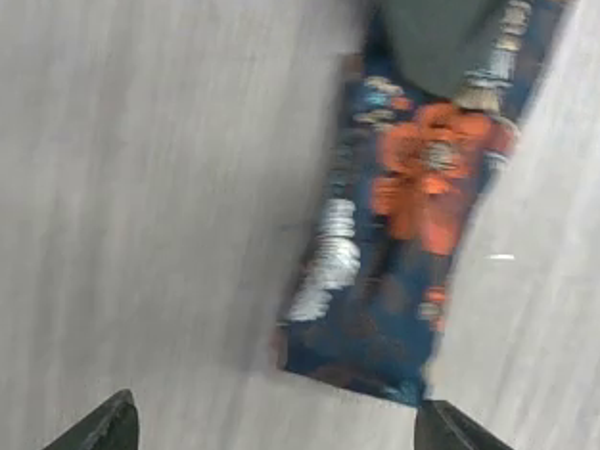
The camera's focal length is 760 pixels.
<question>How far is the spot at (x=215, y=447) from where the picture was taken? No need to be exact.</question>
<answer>The spot at (x=215, y=447) sits about 19cm away.</answer>
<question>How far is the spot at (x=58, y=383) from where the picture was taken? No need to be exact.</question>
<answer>The spot at (x=58, y=383) sits about 19cm away.</answer>
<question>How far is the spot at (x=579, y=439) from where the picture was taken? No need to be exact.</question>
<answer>The spot at (x=579, y=439) sits about 19cm away.</answer>
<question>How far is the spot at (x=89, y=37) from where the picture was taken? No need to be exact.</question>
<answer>The spot at (x=89, y=37) sits about 17cm away.</answer>
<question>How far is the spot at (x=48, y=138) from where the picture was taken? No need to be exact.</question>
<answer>The spot at (x=48, y=138) sits about 18cm away.</answer>
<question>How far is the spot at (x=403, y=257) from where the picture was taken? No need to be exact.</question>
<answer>The spot at (x=403, y=257) sits about 15cm away.</answer>
